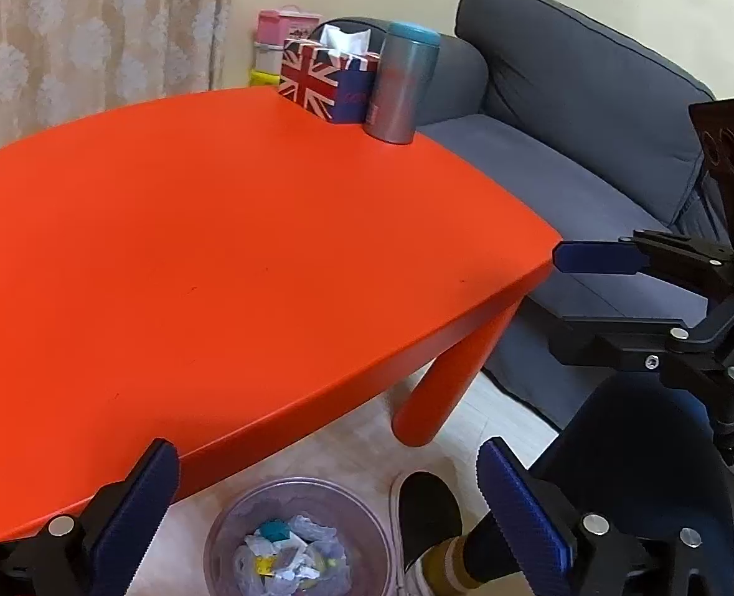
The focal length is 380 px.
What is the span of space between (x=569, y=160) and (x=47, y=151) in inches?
42.82

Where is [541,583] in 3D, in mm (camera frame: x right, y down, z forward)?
(41, 61, 61)

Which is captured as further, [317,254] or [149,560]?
[149,560]

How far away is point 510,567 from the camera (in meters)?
0.320

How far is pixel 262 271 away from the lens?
0.242 meters

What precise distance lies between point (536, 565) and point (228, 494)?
0.596 m

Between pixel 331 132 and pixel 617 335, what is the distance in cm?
42.4

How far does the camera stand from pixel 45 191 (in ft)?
0.854

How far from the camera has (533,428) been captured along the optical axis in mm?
782

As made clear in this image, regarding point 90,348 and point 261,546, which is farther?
point 261,546

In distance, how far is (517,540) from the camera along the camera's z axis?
76mm

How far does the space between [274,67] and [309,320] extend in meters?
1.515

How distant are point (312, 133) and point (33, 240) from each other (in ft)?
1.085

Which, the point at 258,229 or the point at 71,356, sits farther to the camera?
the point at 258,229

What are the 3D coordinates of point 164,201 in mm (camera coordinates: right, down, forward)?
(-164, -84, 277)

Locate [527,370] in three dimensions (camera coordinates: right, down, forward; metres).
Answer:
(0.351, 0.148, 0.770)

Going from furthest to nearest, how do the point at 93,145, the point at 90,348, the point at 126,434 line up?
the point at 93,145
the point at 90,348
the point at 126,434

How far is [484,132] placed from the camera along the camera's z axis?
79.1cm

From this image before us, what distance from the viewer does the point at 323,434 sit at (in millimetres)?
658

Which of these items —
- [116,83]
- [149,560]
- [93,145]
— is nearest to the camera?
[93,145]

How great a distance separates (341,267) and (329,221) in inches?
2.20

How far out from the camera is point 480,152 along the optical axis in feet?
2.182

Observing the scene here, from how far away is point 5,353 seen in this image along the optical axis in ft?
0.485
